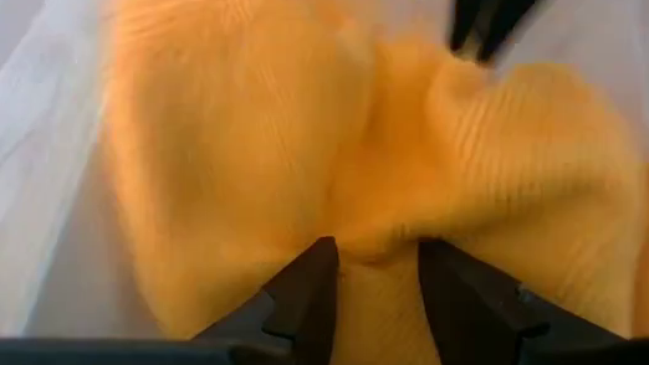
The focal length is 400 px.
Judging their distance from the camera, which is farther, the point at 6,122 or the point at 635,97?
the point at 6,122

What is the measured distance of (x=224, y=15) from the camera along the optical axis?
11.9 cm

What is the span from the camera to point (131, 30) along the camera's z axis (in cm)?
11.7

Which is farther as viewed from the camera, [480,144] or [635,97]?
[635,97]

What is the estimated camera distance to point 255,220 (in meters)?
0.113

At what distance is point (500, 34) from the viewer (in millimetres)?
77

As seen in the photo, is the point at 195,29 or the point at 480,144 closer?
the point at 480,144

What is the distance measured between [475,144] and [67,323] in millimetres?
160

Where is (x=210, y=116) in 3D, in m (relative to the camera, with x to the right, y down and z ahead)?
(-0.033, -0.019, 0.117)

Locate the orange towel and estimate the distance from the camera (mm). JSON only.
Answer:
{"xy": [372, 217], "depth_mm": 108}

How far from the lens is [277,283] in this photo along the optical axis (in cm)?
7.7

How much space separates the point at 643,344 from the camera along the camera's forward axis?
3.6 cm

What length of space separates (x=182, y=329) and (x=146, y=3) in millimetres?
93

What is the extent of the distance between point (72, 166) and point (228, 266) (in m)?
0.120

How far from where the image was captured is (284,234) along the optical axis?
0.112 meters

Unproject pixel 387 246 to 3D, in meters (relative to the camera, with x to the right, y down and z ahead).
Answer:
(0.016, 0.017, 0.103)

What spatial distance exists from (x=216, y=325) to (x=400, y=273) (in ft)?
0.187

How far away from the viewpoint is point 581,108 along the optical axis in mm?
93
